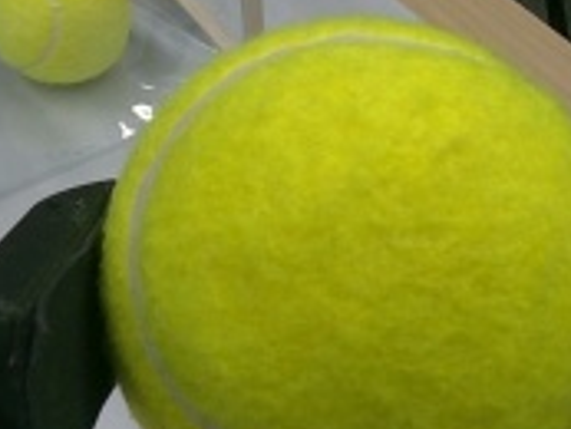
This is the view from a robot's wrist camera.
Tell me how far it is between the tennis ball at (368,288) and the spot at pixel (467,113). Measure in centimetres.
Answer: approx. 2.1 cm
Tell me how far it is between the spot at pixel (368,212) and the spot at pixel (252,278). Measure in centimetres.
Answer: approx. 1.3 cm
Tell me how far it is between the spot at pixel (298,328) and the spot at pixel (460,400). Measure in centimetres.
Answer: approx. 1.7 cm
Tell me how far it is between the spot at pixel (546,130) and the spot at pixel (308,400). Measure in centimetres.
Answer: approx. 3.9 cm
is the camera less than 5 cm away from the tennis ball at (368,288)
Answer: no
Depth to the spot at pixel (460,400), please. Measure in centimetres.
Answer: approx. 7.1 cm
